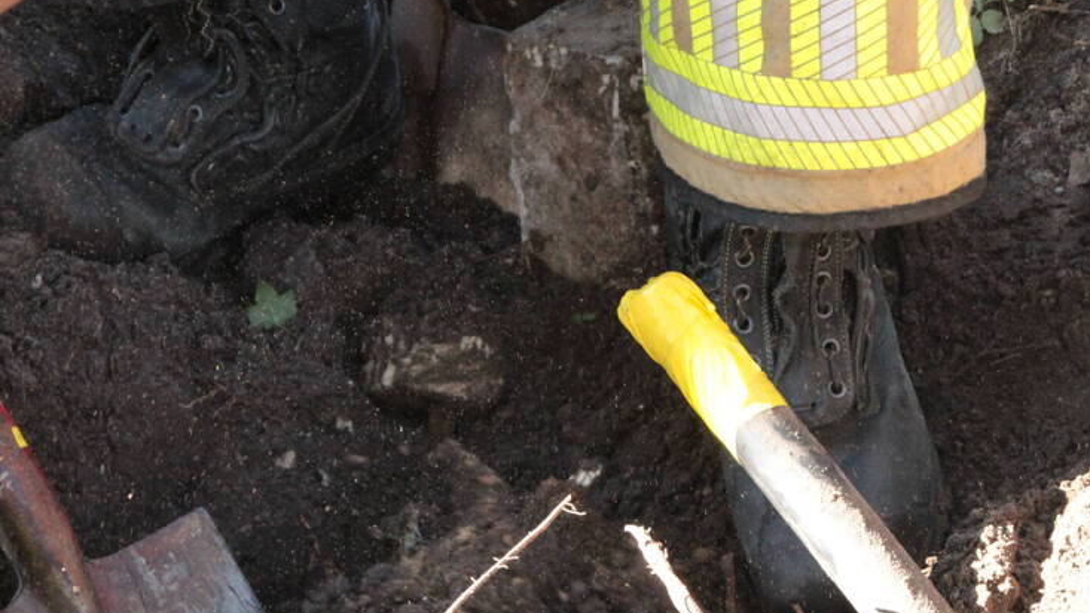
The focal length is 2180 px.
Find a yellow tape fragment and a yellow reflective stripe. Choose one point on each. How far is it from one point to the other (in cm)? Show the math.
Yellow tape fragment: at (699, 353), depth ≈ 114.7 cm
Yellow reflective stripe: at (818, 149), depth ≈ 112.9 cm
Difference in the image plane ≈ 12.2 cm
Depth difference = 114.7 − 112.9 = 1.8 cm
Total distance = √(difference in the image plane² + depth difference²) = √(12.2² + 1.8²) = 12.3 cm
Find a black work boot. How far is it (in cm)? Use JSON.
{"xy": [821, 386], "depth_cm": 123.3}
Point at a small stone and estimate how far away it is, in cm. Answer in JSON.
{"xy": [434, 363], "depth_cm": 132.9}
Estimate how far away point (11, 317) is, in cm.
124.9
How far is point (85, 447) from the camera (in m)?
1.242
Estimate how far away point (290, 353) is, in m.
1.307
